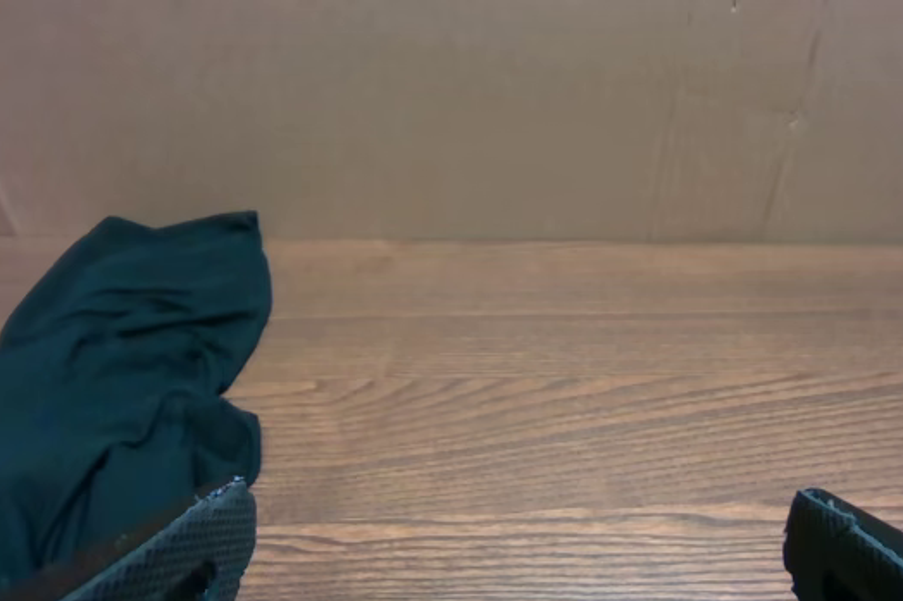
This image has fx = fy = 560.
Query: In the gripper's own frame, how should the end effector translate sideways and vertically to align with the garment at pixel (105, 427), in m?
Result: left: 0.222 metres; down: 0.113 metres
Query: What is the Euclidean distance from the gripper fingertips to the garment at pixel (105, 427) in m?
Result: 0.299 metres
